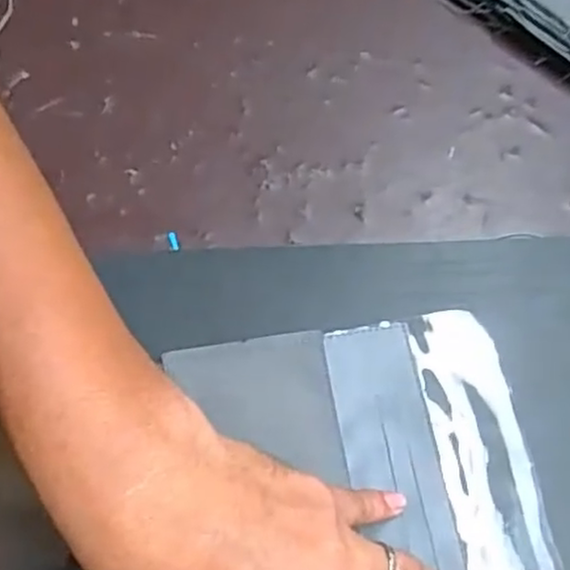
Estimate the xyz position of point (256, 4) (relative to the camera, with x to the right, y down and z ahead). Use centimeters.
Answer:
(-1.8, -18.5, 47.2)

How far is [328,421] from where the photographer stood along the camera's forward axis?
358mm

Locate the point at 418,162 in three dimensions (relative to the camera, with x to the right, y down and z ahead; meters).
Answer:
(0.079, -0.072, 0.417)

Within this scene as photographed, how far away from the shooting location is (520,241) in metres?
0.40

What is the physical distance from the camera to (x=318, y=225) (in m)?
0.40

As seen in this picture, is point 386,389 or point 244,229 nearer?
point 386,389

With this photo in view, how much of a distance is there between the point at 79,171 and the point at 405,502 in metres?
0.26

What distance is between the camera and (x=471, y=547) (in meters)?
0.34

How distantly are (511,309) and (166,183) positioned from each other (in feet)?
0.68

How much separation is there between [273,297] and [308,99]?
0.13 metres

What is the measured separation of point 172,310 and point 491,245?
18.0 centimetres

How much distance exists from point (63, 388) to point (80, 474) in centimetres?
2.9

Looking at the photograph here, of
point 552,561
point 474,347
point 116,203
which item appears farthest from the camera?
point 116,203

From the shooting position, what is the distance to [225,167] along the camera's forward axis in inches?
16.55

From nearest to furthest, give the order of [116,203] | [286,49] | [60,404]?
[60,404] → [116,203] → [286,49]

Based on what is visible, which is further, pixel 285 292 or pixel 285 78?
pixel 285 78

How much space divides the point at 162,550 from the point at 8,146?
0.16 metres

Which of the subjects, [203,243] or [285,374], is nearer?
[285,374]

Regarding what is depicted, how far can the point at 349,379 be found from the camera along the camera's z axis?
36.4 cm

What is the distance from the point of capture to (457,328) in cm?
37.8

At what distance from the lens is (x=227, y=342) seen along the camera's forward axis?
364 mm

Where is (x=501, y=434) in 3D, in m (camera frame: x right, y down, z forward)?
(0.111, 0.077, 0.359)

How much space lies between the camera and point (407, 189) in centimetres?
41.0
